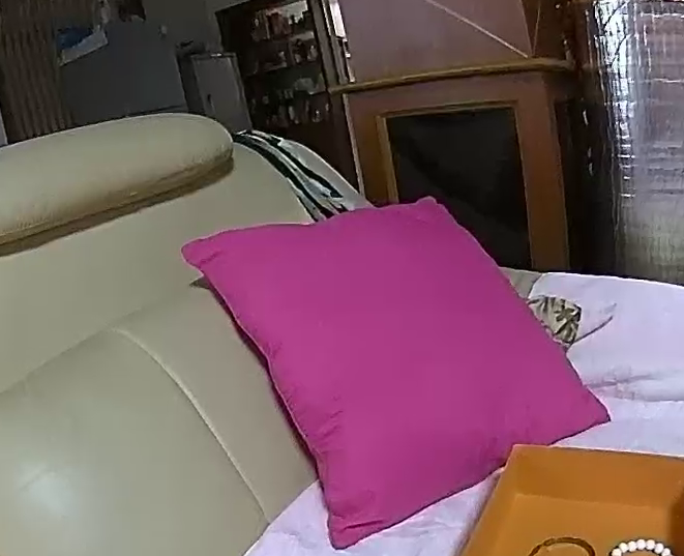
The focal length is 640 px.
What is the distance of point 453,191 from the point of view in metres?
1.26

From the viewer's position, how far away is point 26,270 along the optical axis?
0.67 meters

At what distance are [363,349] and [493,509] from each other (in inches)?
8.27

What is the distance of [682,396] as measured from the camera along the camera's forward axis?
30.59 inches

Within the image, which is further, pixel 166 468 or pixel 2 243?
pixel 2 243

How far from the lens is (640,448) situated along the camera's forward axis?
67.6 cm

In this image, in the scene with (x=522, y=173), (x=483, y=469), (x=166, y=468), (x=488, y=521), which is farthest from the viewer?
(x=522, y=173)

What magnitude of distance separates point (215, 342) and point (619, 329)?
22.67 inches

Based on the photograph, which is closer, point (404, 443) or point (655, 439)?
point (404, 443)

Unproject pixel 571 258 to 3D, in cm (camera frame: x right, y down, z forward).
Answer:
(45.5, -5.3, 120.5)

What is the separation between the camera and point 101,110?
14.279 ft

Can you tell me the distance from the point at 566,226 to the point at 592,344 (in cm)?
35.7

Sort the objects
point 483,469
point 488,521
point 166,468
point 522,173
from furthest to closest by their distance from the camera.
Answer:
point 522,173
point 483,469
point 166,468
point 488,521

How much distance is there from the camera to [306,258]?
2.334 feet

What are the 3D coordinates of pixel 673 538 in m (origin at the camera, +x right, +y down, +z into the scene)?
(0.319, 0.219, 0.499)

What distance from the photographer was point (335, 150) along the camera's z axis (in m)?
5.12

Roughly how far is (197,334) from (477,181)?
73.3 centimetres

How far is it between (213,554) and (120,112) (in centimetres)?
425.2

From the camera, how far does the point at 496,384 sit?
0.69m

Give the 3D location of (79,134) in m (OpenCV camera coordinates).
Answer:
(-0.336, -0.202, 0.777)

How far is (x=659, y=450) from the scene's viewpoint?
26.14 inches

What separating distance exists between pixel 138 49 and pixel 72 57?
1.757ft

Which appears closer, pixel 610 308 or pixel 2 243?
pixel 2 243
